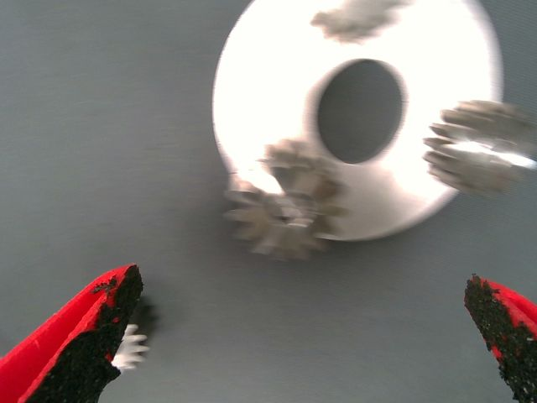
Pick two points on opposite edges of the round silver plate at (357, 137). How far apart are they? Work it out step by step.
Actual size ≈ 10.3 cm
Endpoints: (357, 43), (357, 239)
Apparent size = 239 - 43 = 196 px
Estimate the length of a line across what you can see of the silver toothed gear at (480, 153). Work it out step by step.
Actual size ≈ 4.3 cm
Endpoints: (480, 101), (480, 193)
Apparent size = 193 - 101 = 92 px
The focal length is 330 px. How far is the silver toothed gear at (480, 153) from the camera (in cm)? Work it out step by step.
Distance from the camera = focal length × actual size / apparent size = 330 × 4.3 / 92 = 15.4 cm
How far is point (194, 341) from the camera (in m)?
0.213
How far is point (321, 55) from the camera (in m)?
0.153
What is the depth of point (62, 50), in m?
0.150
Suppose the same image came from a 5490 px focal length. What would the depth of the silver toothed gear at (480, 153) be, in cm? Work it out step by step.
Distance from the camera = focal length × actual size / apparent size = 5490 × 4.3 / 92 = 256.6 cm
